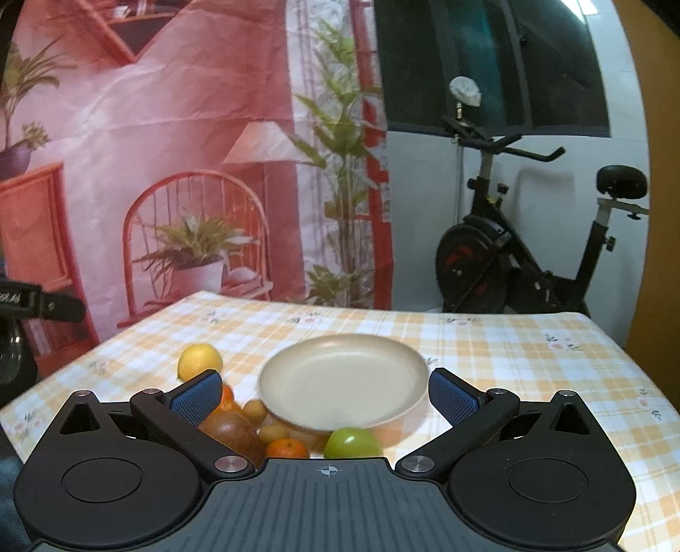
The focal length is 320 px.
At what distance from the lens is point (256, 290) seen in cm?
91.7

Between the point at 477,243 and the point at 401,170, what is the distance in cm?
53.6

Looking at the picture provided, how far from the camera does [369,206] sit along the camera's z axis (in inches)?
42.32

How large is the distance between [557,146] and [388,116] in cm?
91.9

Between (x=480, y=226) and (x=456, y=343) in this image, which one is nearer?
(x=456, y=343)

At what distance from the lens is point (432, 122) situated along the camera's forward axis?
162.9cm

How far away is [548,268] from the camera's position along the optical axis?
120.5cm

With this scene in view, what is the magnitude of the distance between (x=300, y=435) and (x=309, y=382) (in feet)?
0.29

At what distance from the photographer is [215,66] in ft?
2.15

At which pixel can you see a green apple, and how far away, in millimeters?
(353, 443), 230 millimeters

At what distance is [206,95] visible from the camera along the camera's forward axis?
26.45 inches

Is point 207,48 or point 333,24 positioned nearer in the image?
point 207,48

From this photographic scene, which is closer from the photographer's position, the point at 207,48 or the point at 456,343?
the point at 456,343

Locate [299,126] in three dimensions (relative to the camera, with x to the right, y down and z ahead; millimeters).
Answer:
(-77, -509, 852)

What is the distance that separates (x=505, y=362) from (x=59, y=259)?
3.029ft

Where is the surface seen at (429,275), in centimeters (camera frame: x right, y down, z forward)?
(57.6, -11.6, 169.2)

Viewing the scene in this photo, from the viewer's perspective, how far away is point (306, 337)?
50.4 cm

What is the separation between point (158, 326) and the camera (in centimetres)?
57.4
